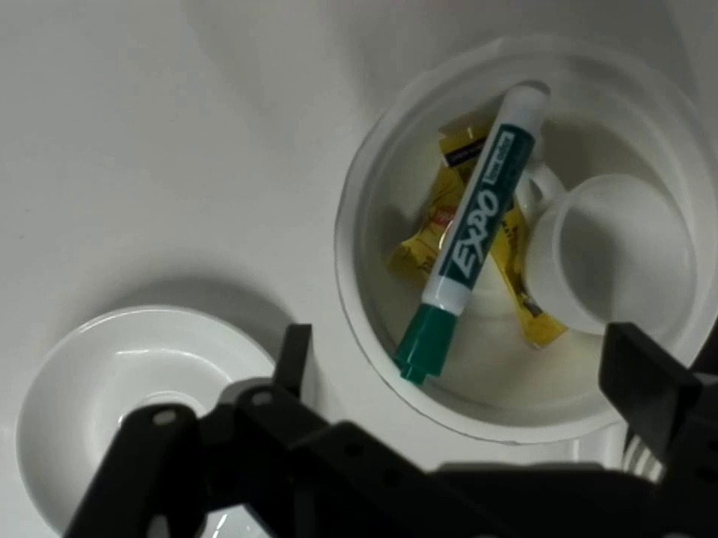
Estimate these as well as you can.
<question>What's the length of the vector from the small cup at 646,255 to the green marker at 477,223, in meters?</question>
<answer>0.068</answer>
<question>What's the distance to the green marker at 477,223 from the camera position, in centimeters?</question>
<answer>18.9</answer>
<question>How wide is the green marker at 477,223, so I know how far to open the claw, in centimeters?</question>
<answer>1.6</answer>
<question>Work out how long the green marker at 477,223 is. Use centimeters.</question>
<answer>11.7</answer>
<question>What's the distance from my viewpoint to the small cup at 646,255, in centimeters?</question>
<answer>20.3</answer>
